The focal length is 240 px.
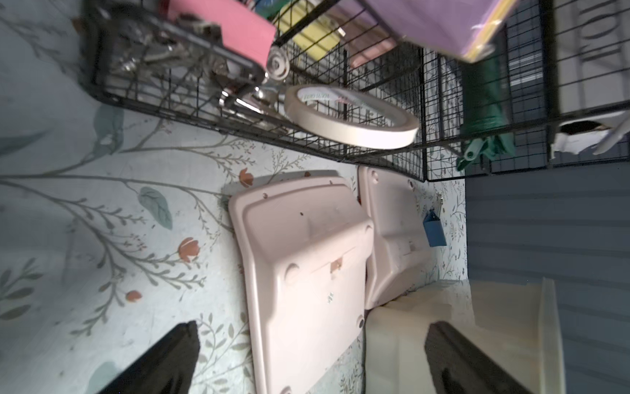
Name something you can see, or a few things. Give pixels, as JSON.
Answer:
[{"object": "wire basket", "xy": [188, 103]}]

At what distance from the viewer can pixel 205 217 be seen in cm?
13.9

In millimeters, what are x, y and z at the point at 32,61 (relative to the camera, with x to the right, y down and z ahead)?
(-110, -49, 91)

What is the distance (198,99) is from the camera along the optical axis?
0.443ft

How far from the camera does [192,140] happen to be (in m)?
0.135

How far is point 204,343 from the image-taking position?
0.446ft

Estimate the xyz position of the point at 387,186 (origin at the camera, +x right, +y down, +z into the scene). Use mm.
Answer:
(82, -11, 279)

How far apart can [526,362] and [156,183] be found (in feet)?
0.745

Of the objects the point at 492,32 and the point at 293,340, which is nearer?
the point at 492,32

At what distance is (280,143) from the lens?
0.573 ft

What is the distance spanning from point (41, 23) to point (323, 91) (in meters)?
0.153

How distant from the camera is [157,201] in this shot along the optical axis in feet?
0.397

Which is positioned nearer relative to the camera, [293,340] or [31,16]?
[31,16]

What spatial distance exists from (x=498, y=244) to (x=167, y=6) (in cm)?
75.3

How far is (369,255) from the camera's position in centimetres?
22.7

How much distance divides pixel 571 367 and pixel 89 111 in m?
0.842

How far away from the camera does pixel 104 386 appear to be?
10.4 cm

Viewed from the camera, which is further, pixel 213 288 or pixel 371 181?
pixel 371 181
